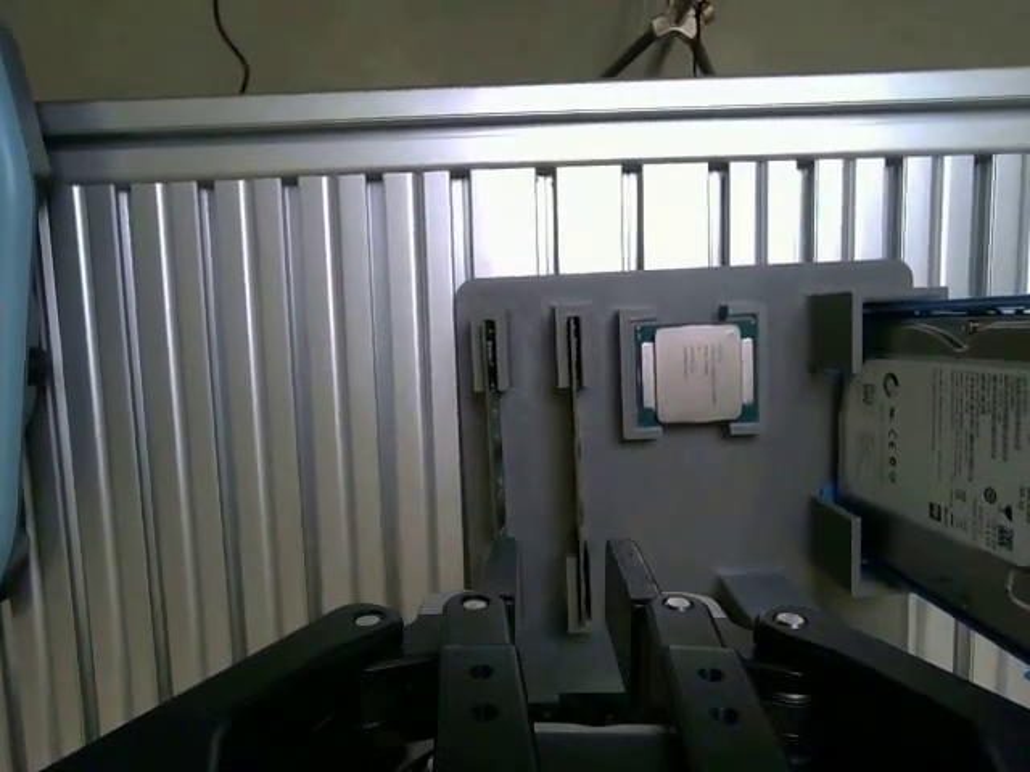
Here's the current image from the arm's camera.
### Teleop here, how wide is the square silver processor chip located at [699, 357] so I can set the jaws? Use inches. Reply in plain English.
For the square silver processor chip located at [699, 357], the width is 1.5in.

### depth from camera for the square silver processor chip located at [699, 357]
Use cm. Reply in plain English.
In camera coordinates, the square silver processor chip located at [699, 357] has a depth of 27.6cm.

